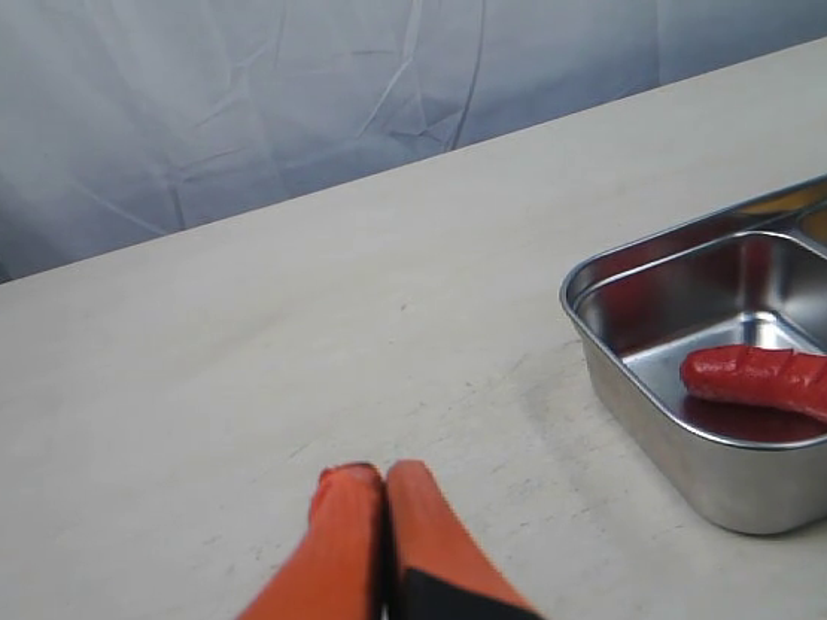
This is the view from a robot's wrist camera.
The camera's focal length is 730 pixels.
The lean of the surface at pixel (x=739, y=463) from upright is 11 degrees.
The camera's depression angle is 33 degrees.
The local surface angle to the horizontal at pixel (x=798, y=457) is 81 degrees.
